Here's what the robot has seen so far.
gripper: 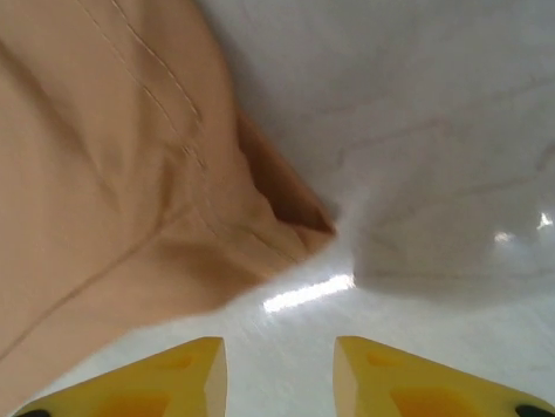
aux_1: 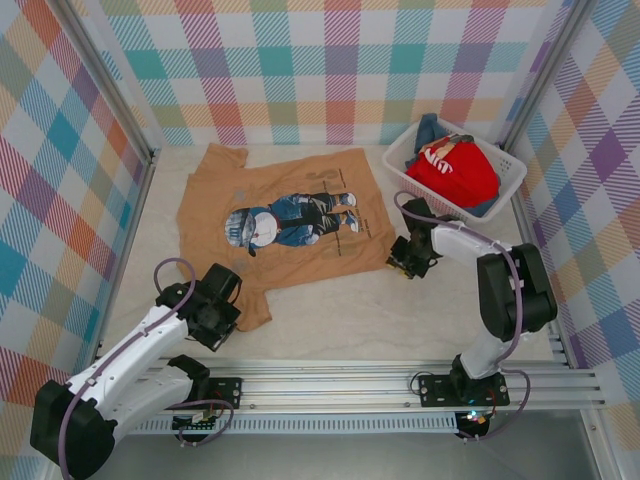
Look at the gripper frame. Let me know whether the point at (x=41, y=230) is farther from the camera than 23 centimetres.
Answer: No
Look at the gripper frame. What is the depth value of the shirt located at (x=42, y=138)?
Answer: 10.6 centimetres
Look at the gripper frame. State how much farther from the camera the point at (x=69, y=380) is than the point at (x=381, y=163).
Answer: 6.5 centimetres
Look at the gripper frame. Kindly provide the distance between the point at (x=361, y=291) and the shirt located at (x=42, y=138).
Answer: 8.2 centimetres
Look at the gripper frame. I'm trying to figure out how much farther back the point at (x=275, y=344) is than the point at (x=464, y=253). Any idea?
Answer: 2.7 centimetres
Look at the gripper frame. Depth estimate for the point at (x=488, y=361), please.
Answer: 10.4 centimetres
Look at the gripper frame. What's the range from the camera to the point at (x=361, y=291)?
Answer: 10.4 centimetres
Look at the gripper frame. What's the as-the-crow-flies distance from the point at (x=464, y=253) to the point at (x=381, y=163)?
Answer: 2.5 centimetres
